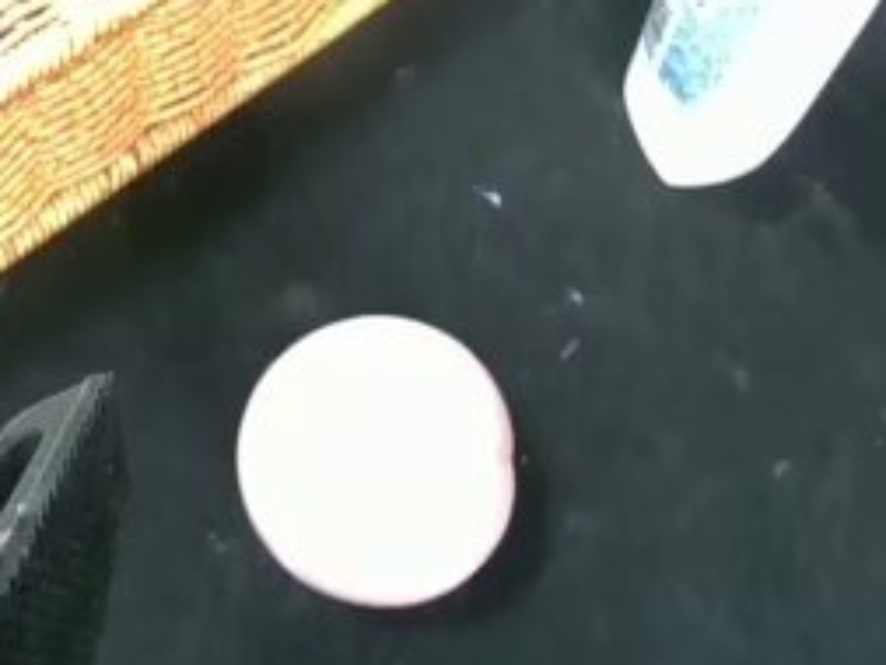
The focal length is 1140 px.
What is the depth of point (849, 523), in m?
0.302
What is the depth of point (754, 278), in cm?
32.3
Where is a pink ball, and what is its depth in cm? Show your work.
Pixel: (376, 428)
Opposite edges: (376, 316), (376, 607)
Apparent span = 607 − 316 = 291 px
Physical span ≈ 6.7 cm
Depth = focal length × physical span ÷ apparent span = 1140 × 6.7 ÷ 291 = 26.2 cm
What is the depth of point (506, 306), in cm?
31.3
